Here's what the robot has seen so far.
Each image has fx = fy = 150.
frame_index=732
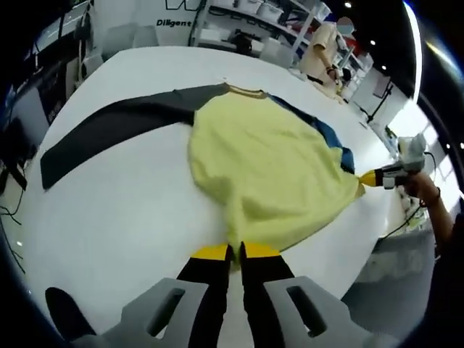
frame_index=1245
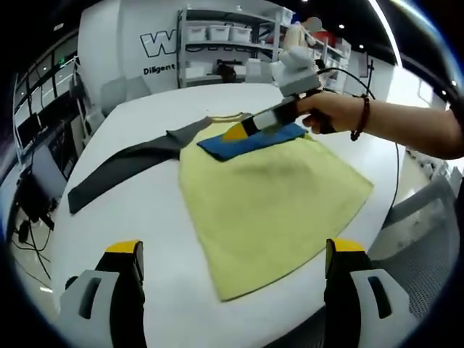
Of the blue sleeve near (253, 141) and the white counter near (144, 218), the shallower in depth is the white counter.
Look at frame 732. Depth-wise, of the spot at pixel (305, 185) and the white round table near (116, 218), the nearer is the white round table near (116, 218).
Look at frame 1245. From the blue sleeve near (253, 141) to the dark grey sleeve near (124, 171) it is 29 centimetres.
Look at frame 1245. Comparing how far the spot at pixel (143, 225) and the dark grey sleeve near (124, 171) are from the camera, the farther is the dark grey sleeve near (124, 171).
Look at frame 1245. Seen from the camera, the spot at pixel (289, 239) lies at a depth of 18 centimetres.
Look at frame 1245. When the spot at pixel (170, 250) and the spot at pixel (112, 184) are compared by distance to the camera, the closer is the spot at pixel (170, 250).
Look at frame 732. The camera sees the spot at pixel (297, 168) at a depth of 25 centimetres.
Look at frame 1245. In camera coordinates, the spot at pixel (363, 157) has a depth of 34 centimetres.
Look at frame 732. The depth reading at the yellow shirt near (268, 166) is 23 centimetres.
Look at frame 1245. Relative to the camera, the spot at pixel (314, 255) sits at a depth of 16 centimetres.
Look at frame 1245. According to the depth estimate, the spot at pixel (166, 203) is 21 centimetres from the camera.
